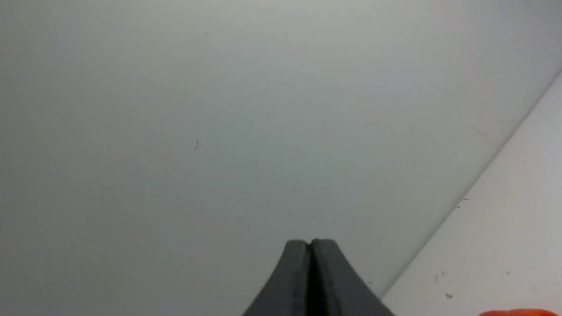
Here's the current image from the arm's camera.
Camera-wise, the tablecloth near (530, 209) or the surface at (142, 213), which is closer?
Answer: the tablecloth near (530, 209)
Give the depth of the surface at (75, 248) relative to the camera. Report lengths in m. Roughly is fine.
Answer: 0.79 m
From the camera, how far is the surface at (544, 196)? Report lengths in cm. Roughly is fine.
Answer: 55 cm
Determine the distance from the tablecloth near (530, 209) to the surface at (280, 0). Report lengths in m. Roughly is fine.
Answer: 0.48 m
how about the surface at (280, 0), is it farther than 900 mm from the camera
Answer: no
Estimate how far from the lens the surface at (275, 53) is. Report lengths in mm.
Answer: 710 mm
